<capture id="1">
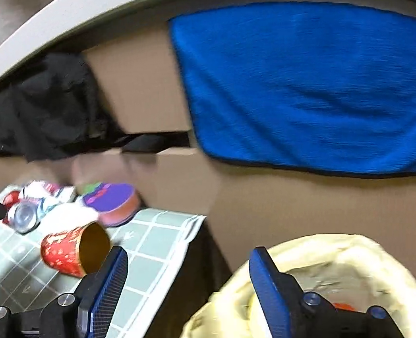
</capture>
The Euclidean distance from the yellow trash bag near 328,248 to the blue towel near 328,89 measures 16.8 cm.
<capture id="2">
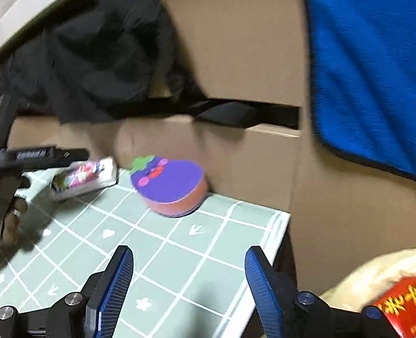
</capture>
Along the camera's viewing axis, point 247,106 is 22.9 cm out.
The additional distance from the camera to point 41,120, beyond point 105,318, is 37.3 cm.
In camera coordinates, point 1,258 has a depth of 24.1 cm.
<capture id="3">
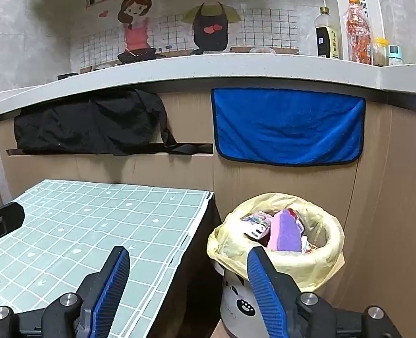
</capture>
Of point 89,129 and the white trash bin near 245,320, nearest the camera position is the white trash bin near 245,320.
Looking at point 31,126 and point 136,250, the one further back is point 31,126.
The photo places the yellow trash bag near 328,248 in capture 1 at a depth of 24.2 cm.
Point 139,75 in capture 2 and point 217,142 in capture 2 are 11.3 cm apart.
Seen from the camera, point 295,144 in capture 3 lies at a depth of 53.9 cm.
